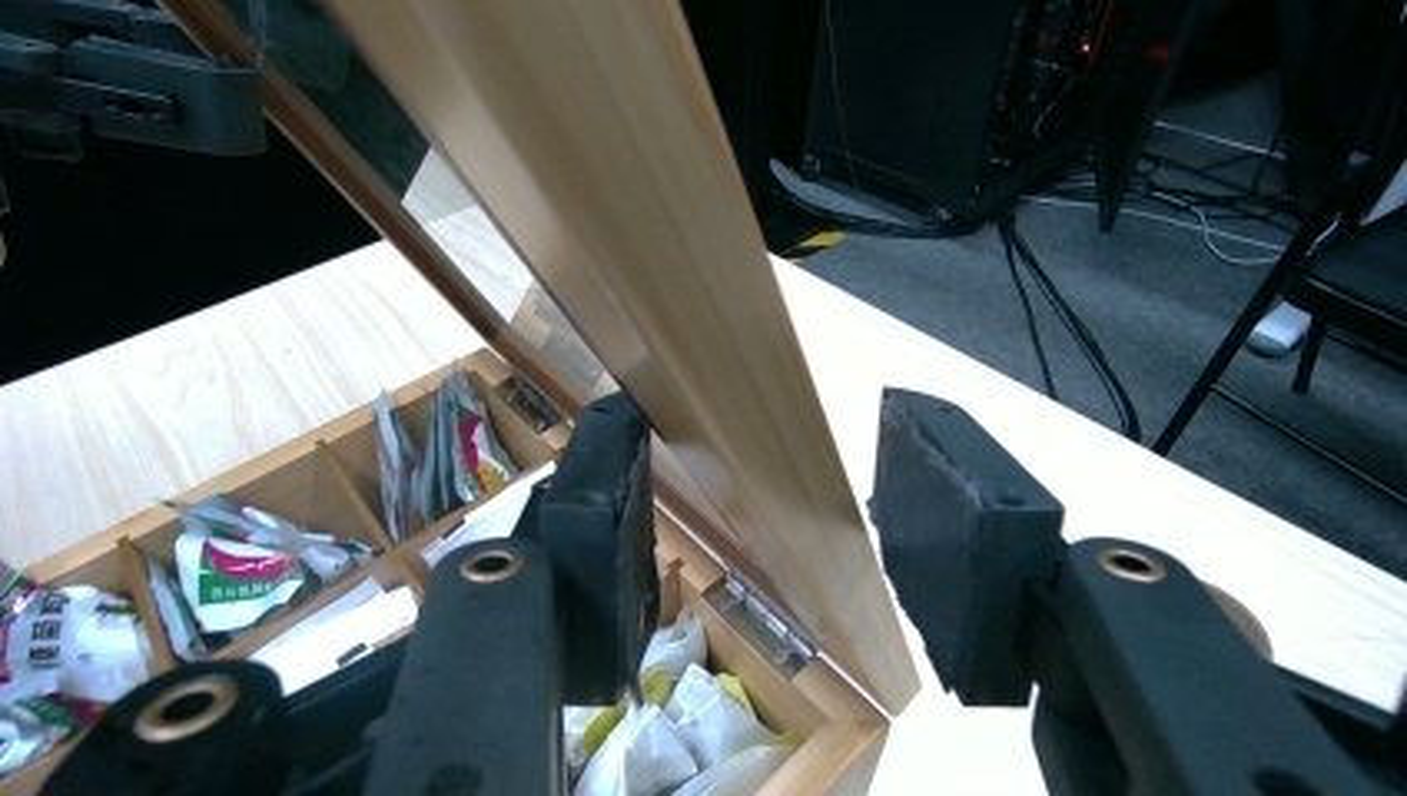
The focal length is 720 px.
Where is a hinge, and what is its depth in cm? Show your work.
Location: (758, 621)
Opposite edges: (721, 583), (803, 665)
Size in pixels = sqrt((803 - 721)**2 + (665 - 583)**2) = 116 px
Real size ~ 3.6 cm
Depth = focal length * real size / size in pixels = 720 * 3.6 / 116 = 22.3 cm
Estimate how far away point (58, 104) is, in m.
0.179
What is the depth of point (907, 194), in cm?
173.1
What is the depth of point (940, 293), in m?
1.571
